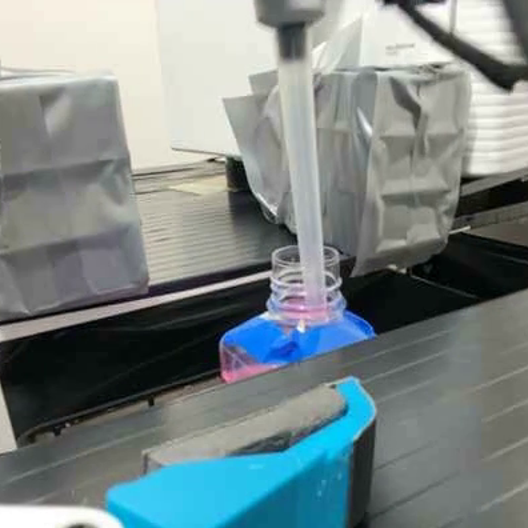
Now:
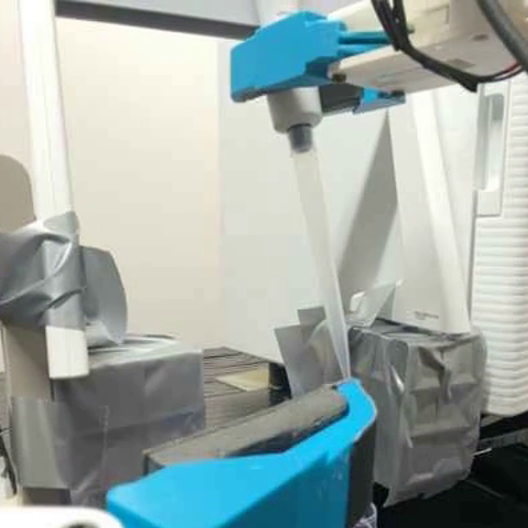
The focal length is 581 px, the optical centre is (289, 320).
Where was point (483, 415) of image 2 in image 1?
[463, 179]
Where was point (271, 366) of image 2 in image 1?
[227, 165]
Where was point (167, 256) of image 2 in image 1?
[105, 65]
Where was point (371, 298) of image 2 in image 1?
[334, 44]
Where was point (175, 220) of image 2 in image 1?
[109, 19]
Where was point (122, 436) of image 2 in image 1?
[24, 185]
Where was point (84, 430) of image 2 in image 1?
out of view
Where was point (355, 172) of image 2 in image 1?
out of view
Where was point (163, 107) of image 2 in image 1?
out of view
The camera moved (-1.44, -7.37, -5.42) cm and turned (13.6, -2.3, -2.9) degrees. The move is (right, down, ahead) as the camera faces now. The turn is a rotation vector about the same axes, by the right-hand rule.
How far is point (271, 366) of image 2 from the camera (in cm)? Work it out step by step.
In image 1: (227, 165)
Lens distortion: small
Without the rotation = (227, 165) rotated by (-13.6, 2.3, 2.9) degrees = (256, 304)
Shift in y = 304 - 366 = -62 px
Pixels from centre = 304 - 320 = -16 px
Depth = (focal length * move down - pixels from centre * move ahead) / shift = (581 * (-7.37) - (-16) * (-5.42)) / (-62) = (-4281.97 - 86.72) / (-62) = -4368.69 / (-62) = 70.5 cm
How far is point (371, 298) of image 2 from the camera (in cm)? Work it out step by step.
In image 1: (334, 44)
Lens distortion: small
Without the rotation = (334, 44) rotated by (-13.6, 2.3, 2.9) degrees = (363, 201)
Shift in y = 201 - 298 = -97 px
Pixels from centre = 201 - 320 = -119 px
Depth = (focal length * move down - pixels from centre * move ahead) / shift = (581 * (-7.37) - (-119) * (-5.42)) / (-97) = (-4281.97 - 644.98) / (-97) = -4926.95 / (-97) = 50.8 cm
